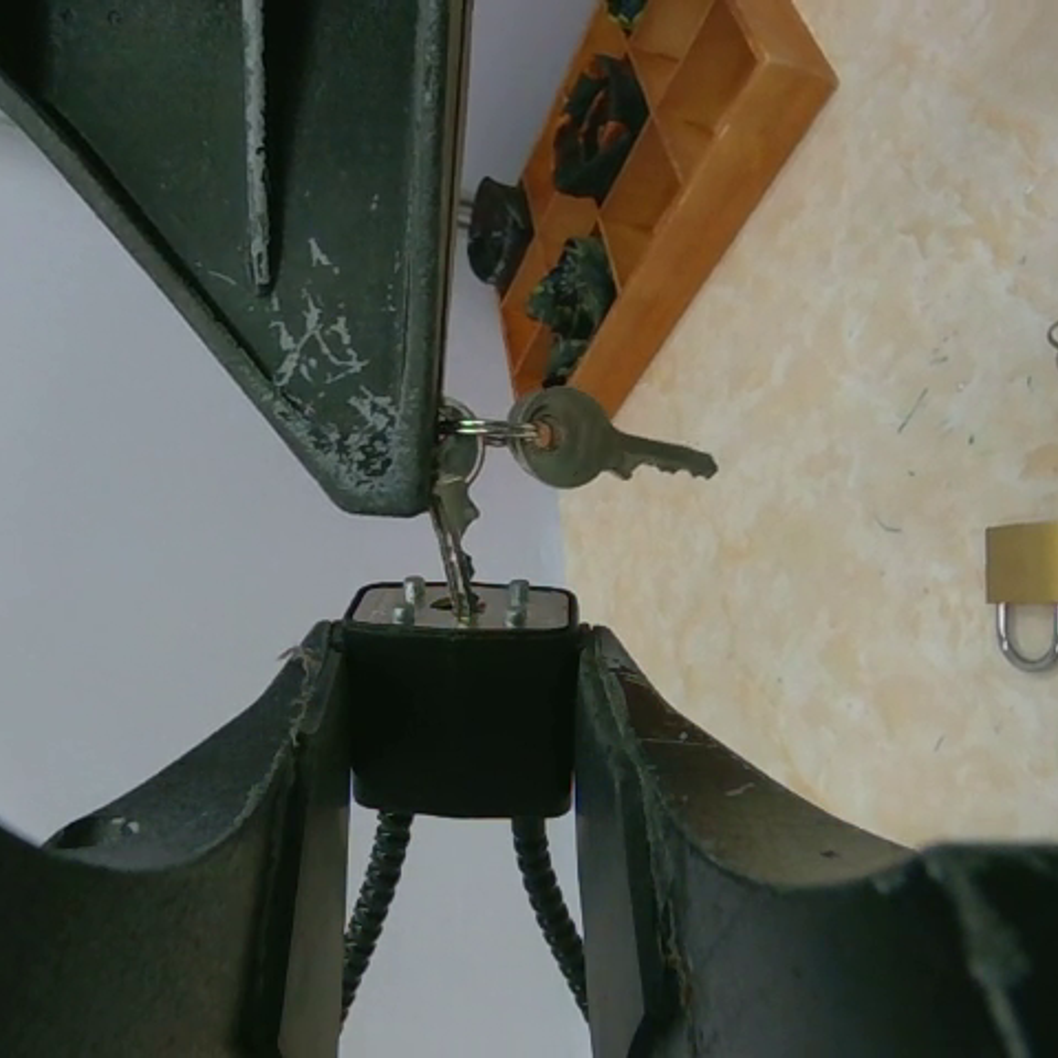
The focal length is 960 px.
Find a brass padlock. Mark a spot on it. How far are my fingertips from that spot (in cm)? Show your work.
Where the fingertips would meet: at (469, 653), depth ≈ 14.9 cm
Brass padlock: at (1034, 549), depth ≈ 36.3 cm
Forward = object depth − fingertip depth = 36.3 − 14.9 = 21.4 cm
Right of the fingertips ≈ 21.7 cm
Down from the fingertips ≈ -1.1 cm
Straight-line distance = √(forward² + right² + down²) = √(21.4² + 21.7² + (-1.1)²) = 30.5 cm
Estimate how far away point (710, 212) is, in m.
0.584
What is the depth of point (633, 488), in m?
0.694
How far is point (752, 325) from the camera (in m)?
0.576
